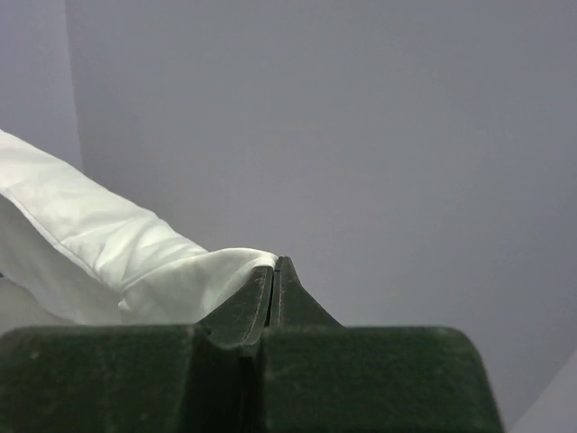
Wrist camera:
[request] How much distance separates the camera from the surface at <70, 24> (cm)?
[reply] about 82.5 cm
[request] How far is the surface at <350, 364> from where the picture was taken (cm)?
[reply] about 3.2 cm
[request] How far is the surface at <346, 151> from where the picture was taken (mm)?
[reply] about 638 mm
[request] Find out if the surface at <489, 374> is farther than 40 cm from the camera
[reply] yes
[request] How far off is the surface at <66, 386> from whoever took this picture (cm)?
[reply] about 3.1 cm
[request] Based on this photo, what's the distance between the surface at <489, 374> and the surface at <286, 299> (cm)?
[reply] about 74.6 cm
